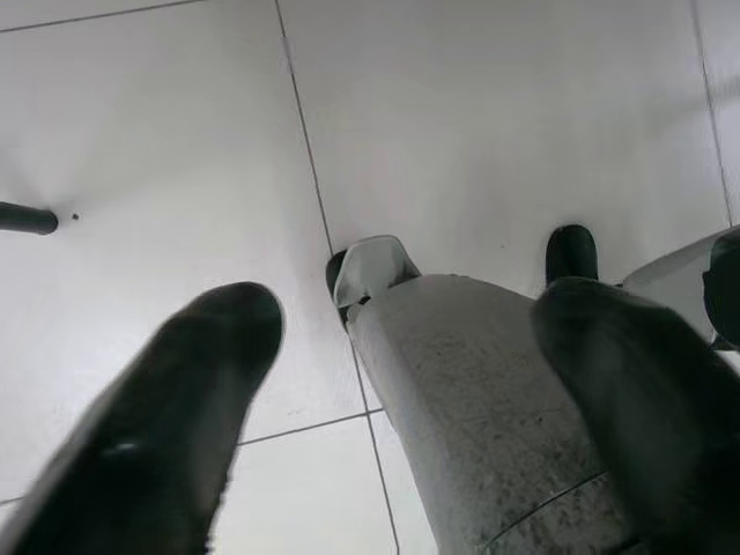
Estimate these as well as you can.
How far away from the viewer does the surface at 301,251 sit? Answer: 0.573 m.
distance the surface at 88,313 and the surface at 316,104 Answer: 0.371 m.
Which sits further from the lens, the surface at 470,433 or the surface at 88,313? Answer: The surface at 88,313.
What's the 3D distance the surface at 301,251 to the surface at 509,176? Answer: 0.281 m.
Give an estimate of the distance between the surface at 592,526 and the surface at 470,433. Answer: 0.030 m.
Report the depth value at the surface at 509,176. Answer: 0.598 m.
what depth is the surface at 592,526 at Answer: 0.077 m.
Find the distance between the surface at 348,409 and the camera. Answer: 0.587 m.
